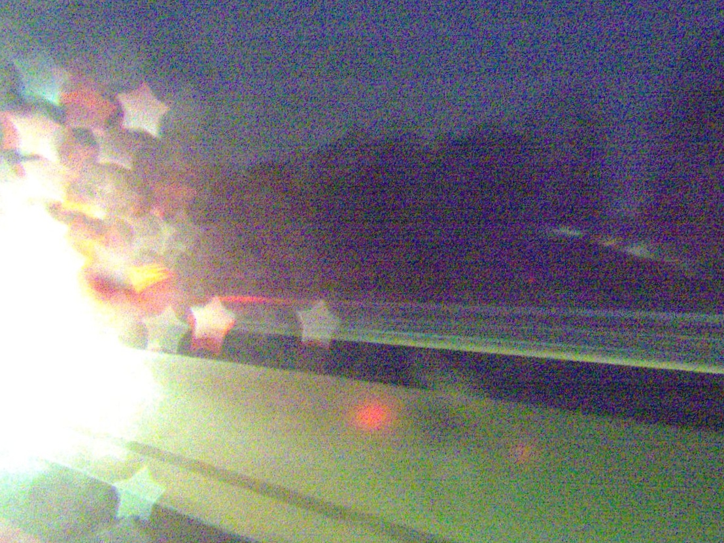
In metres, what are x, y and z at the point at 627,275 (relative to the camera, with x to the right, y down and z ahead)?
(13.38, 0.17, 33.47)

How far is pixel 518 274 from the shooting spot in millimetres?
37172

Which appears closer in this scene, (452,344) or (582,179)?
(452,344)

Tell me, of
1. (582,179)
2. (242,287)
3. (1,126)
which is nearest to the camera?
(1,126)

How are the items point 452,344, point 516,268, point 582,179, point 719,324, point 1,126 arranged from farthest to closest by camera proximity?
point 582,179 > point 516,268 > point 719,324 > point 452,344 > point 1,126

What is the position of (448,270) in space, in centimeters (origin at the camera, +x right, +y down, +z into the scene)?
(541, -6, 4130)

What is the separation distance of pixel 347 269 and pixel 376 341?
1589 inches

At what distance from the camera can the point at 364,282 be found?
43977 mm

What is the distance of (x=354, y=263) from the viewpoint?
4721cm

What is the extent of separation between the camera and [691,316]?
26.7m

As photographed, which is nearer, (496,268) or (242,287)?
(496,268)

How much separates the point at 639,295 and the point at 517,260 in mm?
8130

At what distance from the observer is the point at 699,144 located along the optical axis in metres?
36.5

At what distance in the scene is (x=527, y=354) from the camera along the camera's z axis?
16.8 ft

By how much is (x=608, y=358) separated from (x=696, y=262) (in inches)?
1239

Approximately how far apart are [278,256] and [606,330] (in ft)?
102

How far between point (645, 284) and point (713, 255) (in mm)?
3405

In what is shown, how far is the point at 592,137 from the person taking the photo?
41.7 m

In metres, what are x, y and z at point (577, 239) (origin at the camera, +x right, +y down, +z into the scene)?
(13.41, -1.97, 41.13)

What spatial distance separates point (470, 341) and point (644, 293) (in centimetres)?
2968

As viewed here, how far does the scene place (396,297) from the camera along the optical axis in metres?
40.5

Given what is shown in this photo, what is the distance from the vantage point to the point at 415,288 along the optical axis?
133ft

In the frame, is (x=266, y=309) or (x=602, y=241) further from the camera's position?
(x=266, y=309)
